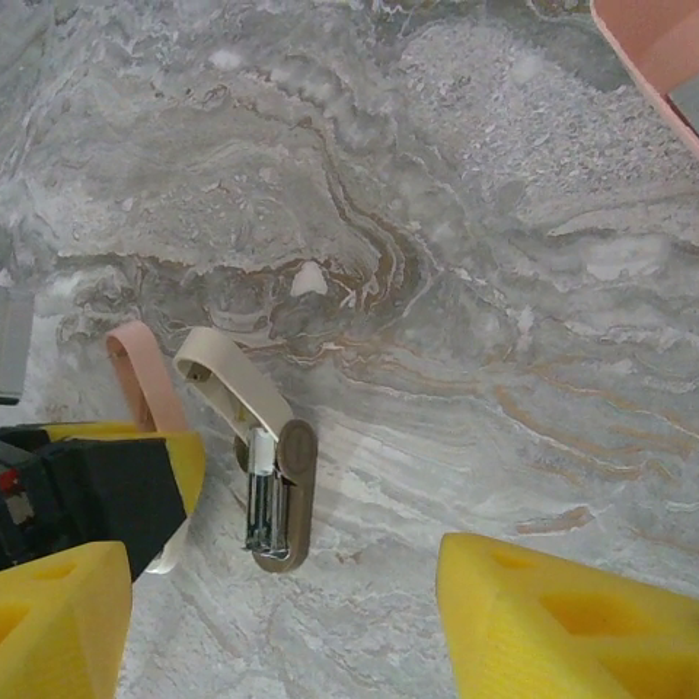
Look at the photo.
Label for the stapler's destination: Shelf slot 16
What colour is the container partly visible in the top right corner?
The container in the top right corner is pink.

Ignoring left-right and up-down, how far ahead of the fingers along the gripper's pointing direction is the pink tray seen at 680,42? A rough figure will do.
0.15 m

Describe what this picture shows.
A view down onto a grey marble-patterned surface with an open beige and brown stapler, a pink one partly hidden behind a black and yellow device, part of a pink container in a corner, and yellow gripper fingers at the bottom.

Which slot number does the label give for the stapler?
Slot 16

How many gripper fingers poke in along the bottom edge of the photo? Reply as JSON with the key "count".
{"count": 2}

